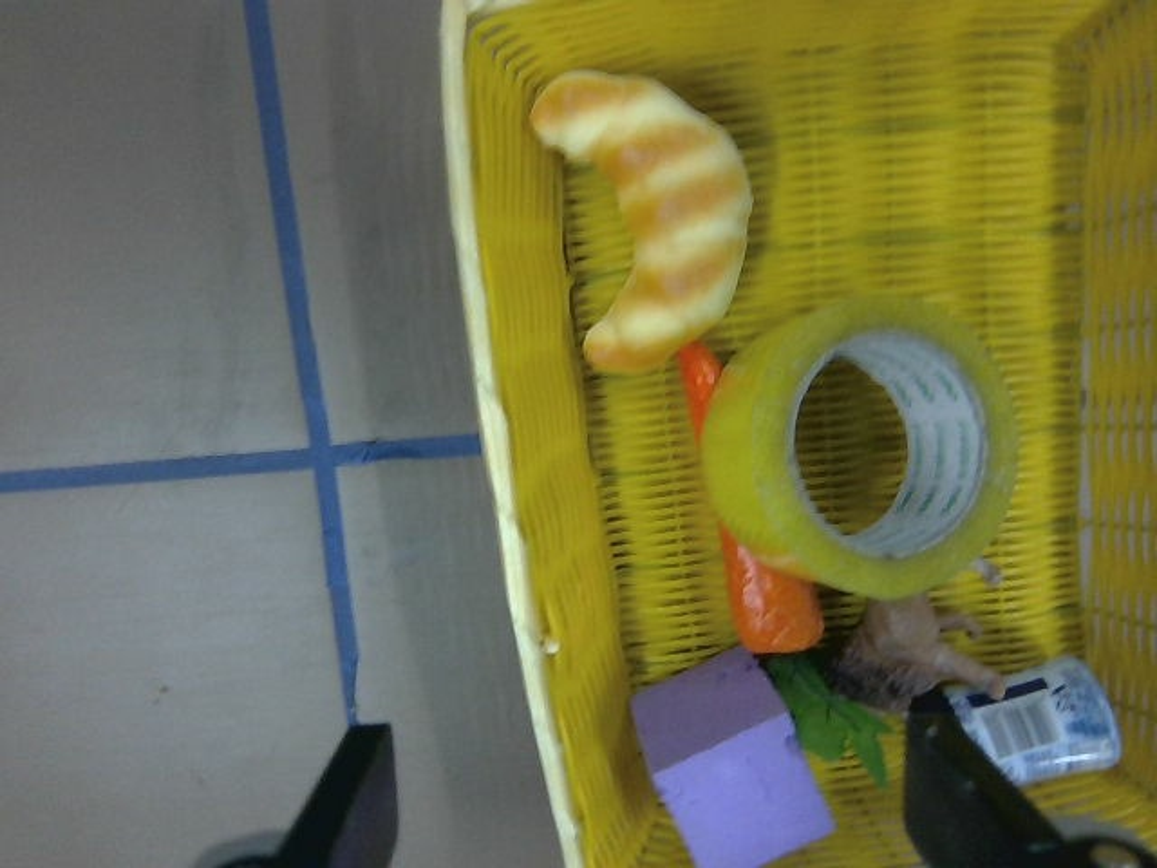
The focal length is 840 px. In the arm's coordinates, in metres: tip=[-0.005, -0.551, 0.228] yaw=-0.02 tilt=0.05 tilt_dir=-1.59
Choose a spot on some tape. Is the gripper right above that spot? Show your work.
Tape: pixel (926, 360)
Going straight down, the gripper lands at: (613, 493)
Gap right in the picture ≈ 0.118 m
Gap up in the picture ≈ 0.059 m
Picture right, in the arm's axes = (cos(yaw), sin(yaw)) = (cos(-0.02), sin(-0.02)) = (1.000, -0.020)
Picture up, in the arm's axes = (-sin(yaw), cos(yaw)) = (0.020, 1.000)
Move = gap right × picture right + gap up × picture up = 0.118 × (1.000, -0.020) + 0.059 × (0.020, 1.000) = (0.119, 0.057) m
Target = tip + move = (-0.005, -0.551) + (0.119, 0.057) = (0.114, -0.494) m
Distance to move = √(0.119² + 0.057²) = 0.132 m
Lined up (within 0.02 m)? 0.132 ≥ 0.02, so no
